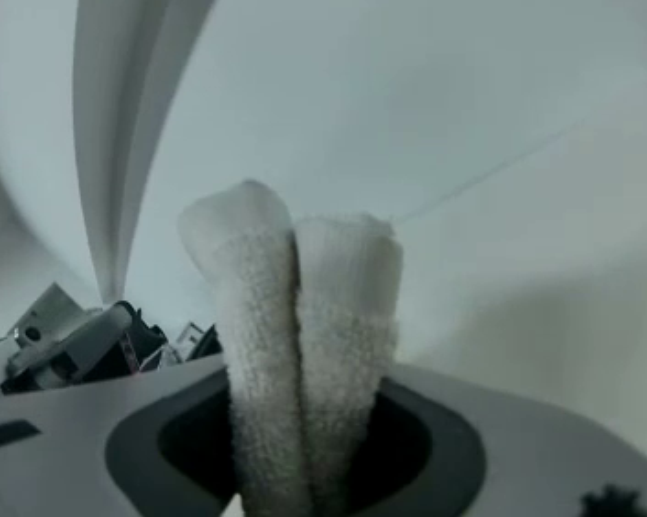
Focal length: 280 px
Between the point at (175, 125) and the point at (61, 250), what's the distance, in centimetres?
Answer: 227.8
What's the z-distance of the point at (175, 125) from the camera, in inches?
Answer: 21.8
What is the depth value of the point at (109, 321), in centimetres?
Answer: 20.5
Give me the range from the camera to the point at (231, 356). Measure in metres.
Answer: 0.076
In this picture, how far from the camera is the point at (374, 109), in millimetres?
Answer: 391
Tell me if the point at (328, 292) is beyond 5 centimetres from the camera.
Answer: Yes
